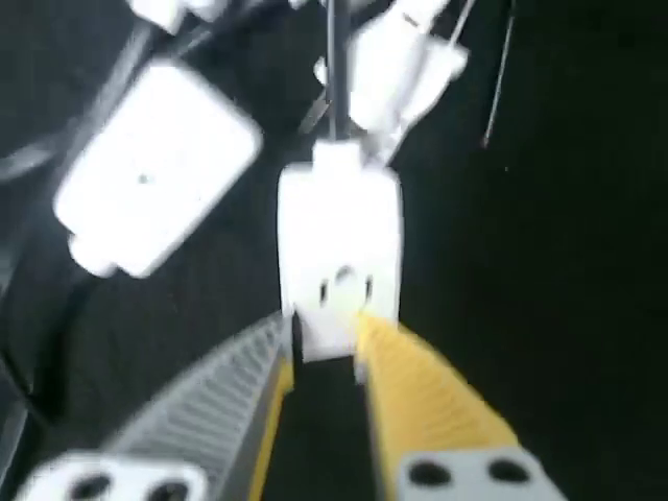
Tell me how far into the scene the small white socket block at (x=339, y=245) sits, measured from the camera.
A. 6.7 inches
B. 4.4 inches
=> B. 4.4 inches
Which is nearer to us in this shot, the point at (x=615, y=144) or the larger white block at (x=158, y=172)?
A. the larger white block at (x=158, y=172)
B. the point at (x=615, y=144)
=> A. the larger white block at (x=158, y=172)
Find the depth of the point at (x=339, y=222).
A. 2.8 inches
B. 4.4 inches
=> B. 4.4 inches
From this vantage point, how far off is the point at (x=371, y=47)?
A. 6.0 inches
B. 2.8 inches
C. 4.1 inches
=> C. 4.1 inches
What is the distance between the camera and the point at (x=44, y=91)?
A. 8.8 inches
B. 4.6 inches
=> B. 4.6 inches
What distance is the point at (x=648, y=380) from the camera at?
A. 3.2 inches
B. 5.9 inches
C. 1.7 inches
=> B. 5.9 inches
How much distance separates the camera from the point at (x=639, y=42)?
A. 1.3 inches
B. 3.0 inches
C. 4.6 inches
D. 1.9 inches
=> C. 4.6 inches
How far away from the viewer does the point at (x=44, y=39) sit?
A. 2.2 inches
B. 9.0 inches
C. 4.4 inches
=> C. 4.4 inches
